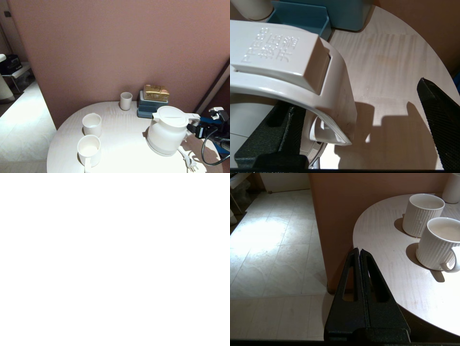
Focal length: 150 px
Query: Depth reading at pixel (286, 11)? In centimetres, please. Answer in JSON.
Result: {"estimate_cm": 29.6}
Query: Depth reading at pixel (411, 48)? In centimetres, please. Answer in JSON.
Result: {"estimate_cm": 26.8}
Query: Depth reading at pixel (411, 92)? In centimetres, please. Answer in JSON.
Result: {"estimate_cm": 23.0}
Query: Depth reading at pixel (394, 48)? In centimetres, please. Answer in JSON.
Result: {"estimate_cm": 27.2}
